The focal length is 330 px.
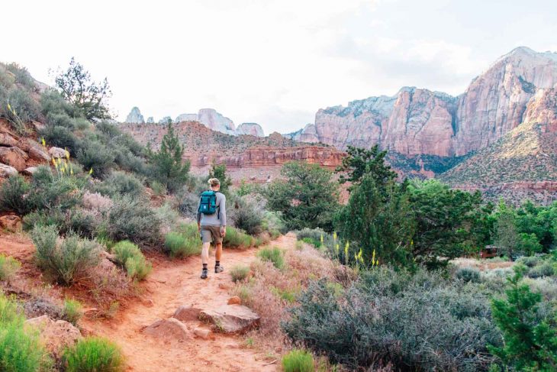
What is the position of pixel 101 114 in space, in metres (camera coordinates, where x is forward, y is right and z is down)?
(20.36, -10.80, -4.32)

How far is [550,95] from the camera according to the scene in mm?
79250

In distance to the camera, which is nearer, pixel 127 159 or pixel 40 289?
pixel 40 289

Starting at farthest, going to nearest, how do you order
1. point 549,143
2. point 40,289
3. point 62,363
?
point 549,143
point 40,289
point 62,363

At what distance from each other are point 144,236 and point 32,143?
6.40 m

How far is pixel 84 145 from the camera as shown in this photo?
41.5 feet

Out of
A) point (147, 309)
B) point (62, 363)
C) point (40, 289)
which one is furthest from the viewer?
point (147, 309)

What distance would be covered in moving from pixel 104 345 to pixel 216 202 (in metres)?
4.19

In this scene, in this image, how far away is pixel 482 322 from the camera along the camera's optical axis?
4270 mm

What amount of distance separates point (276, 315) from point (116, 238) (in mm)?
4094

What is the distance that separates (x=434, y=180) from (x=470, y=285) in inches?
1183

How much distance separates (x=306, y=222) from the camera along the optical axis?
21.7m

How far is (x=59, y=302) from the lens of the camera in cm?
397

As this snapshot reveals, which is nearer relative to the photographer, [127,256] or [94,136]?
[127,256]

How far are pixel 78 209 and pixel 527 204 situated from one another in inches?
1829

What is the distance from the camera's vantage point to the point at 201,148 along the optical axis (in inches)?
2584

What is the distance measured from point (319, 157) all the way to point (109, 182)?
2088 inches

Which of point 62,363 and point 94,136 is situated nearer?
point 62,363

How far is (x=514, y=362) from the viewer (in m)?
2.96

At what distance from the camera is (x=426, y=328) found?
368 cm

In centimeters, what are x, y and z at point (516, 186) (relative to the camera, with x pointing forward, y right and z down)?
(5569, 3970, 0)

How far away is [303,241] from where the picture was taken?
13328 mm

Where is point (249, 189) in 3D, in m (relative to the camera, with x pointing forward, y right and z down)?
(35.22, -3.09, 0.40)
